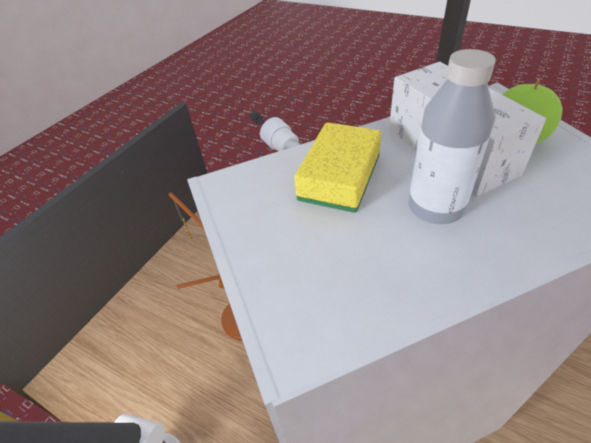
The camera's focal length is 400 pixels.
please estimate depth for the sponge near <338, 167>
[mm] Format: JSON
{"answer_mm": 384}
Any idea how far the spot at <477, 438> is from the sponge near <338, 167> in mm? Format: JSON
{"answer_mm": 695}
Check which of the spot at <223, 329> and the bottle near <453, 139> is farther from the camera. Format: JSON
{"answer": "spot at <223, 329>"}
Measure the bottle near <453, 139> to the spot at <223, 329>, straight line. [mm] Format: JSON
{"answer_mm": 838}
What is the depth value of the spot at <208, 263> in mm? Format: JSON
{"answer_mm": 1160}
